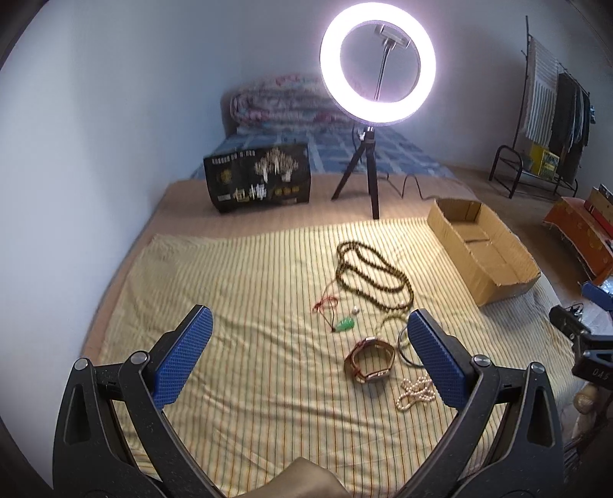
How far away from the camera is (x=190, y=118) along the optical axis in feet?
2.339

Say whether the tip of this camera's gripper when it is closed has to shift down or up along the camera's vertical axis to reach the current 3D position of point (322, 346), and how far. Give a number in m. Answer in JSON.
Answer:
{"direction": "down", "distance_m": 0.104}

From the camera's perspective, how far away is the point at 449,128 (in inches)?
62.94

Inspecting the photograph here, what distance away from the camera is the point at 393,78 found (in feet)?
4.496

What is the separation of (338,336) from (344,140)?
3.259 ft

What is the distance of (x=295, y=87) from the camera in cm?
100.0

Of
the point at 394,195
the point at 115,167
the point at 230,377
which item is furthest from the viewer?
the point at 394,195

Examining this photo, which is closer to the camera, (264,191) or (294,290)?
(294,290)

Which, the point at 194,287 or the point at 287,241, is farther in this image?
the point at 287,241

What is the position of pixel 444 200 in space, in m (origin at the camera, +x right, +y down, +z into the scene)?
(0.318, -0.097, 0.475)

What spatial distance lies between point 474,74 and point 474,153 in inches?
30.51

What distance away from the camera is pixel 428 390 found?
0.230 meters

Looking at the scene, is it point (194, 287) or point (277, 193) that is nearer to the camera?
point (194, 287)

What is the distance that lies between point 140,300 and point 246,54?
1.639 m

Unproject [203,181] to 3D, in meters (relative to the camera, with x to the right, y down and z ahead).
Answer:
(-0.314, -0.185, 0.651)

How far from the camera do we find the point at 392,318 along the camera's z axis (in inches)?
12.61

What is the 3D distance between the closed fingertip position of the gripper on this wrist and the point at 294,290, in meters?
0.239

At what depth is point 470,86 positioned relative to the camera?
1.308m

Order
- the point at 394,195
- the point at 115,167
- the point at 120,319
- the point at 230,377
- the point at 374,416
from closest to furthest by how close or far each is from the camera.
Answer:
the point at 374,416 → the point at 230,377 → the point at 120,319 → the point at 115,167 → the point at 394,195

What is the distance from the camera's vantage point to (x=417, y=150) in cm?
103.5

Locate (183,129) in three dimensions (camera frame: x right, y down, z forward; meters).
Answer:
(-0.427, -0.389, 0.671)

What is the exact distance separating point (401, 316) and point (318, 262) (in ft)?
0.558

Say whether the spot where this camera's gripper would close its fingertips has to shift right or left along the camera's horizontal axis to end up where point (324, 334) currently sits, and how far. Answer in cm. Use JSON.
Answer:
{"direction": "right", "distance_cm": 2.4}

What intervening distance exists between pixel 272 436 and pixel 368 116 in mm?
536

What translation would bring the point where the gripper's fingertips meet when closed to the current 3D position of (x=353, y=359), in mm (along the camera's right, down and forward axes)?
(57, 109, 131)

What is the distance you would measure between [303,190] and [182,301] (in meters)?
0.359

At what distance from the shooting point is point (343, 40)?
30.1cm
